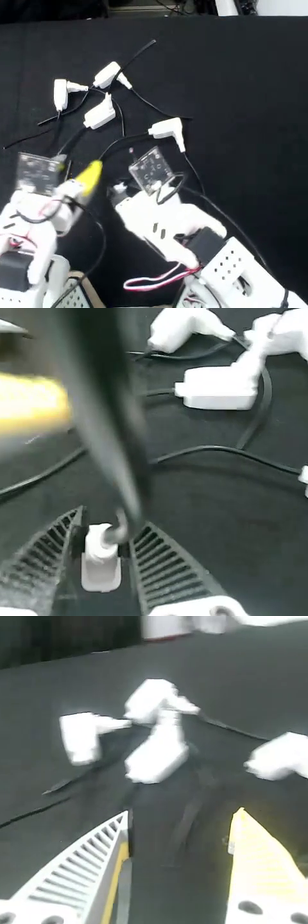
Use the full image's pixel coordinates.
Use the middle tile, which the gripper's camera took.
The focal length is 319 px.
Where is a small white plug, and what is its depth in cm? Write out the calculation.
Pixel: (102, 561)
Endpoints: (81, 558), (120, 558)
Apparent size = 120 − 81 = 39 px
True size ≈ 1.5 cm
Depth = focal length × true size ÷ apparent size = 319 × 1.5 ÷ 39 = 12.3 cm
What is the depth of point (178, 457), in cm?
22.7
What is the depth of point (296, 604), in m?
0.177
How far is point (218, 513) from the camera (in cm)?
20.5
